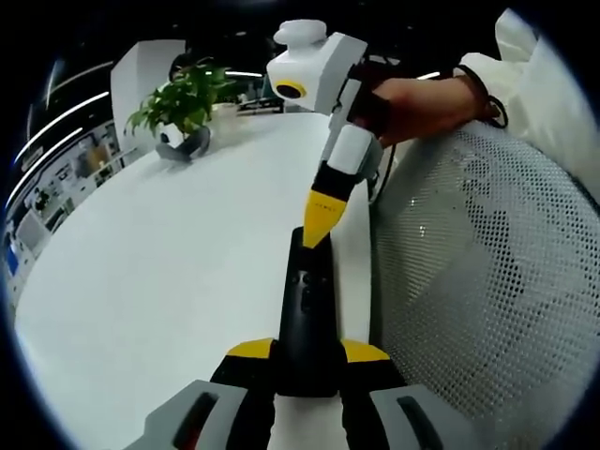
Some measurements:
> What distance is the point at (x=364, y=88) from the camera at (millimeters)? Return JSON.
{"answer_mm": 91}
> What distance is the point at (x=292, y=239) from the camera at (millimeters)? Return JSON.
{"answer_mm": 187}
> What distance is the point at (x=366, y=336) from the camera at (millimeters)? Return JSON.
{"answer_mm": 127}
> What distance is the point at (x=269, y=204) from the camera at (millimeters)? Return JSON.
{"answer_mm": 257}
